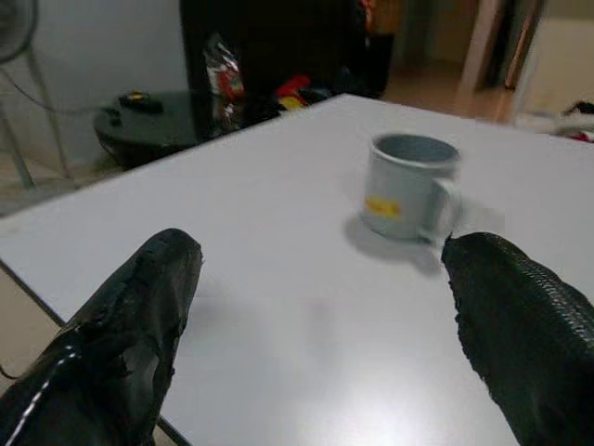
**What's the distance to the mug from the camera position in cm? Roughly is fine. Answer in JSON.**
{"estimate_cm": 30}

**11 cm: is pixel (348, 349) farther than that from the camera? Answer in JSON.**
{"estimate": true}

